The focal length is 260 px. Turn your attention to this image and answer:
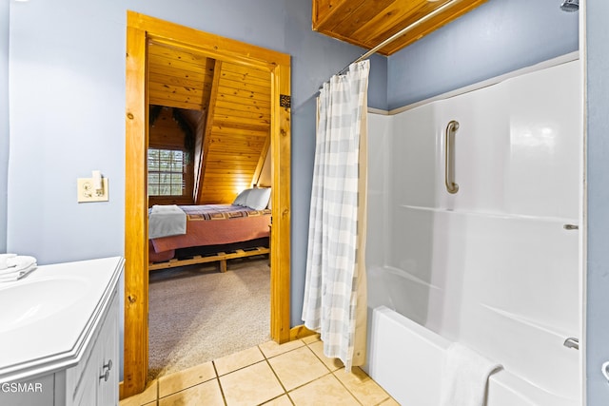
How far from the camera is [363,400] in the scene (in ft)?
4.43

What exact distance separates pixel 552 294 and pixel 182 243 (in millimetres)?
3186

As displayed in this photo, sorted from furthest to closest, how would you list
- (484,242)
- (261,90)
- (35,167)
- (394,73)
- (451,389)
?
(261,90)
(394,73)
(484,242)
(35,167)
(451,389)

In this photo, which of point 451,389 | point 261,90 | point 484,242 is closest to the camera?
point 451,389

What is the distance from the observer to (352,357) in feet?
4.69

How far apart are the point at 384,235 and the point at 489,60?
1.37 m

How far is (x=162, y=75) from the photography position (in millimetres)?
3594

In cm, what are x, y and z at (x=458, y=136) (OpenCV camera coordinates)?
(103, -45, 176)

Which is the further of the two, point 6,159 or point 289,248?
point 289,248

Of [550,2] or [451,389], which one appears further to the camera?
[550,2]

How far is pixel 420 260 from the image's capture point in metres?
1.93

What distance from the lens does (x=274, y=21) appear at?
1.78 m

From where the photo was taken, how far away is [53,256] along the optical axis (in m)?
1.24

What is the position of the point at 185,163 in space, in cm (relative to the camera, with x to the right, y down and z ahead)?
(-281, -94, 619)

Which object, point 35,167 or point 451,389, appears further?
point 35,167

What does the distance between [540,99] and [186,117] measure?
631 centimetres

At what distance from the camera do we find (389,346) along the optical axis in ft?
4.47

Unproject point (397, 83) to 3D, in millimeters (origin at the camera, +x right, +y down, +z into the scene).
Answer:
(800, -1034, 2268)

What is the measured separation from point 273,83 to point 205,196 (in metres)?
4.18

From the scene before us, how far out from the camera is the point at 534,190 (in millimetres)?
1406

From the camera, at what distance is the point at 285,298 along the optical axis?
6.10 feet

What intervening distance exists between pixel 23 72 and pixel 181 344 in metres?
1.77

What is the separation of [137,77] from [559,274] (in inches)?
92.3
